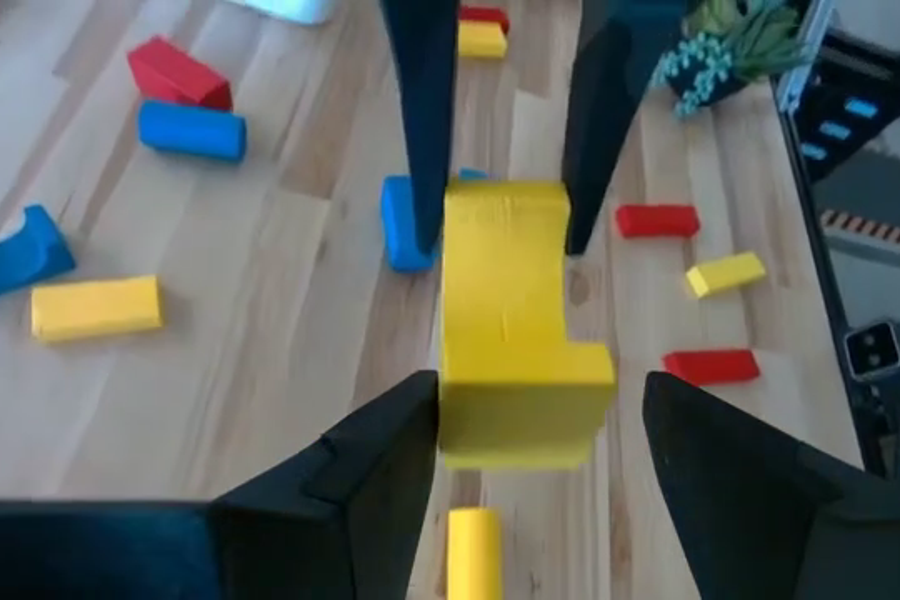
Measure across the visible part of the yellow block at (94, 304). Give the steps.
True size ~ 3.1 cm
Edge pixels: (92, 283), (98, 336)
Size in pixels = sqrt((98 - 92)**2 + (336 - 283)**2) = 53 px
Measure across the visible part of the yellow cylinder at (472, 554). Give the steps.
True size ~ 3.0 cm
Edge pixels: (447, 554), (500, 554)
Size in pixels = 500 - 447 = 53 px
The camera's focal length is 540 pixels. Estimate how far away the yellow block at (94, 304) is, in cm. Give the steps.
Depth = focal length * true size / size in pixels = 540 * 3.1 / 53 = 31.6 cm
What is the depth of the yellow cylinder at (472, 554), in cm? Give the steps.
Depth = focal length * true size / size in pixels = 540 * 3.0 / 53 = 30.6 cm
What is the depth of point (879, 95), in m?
0.731
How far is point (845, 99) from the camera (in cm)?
73.7
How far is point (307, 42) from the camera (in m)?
0.463
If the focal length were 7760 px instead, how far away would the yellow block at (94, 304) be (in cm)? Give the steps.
Depth = focal length * true size / size in pixels = 7760 * 3.1 / 53 = 453.9 cm
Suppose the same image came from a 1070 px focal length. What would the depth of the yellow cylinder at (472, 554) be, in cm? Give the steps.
Depth = focal length * true size / size in pixels = 1070 * 3.0 / 53 = 60.6 cm
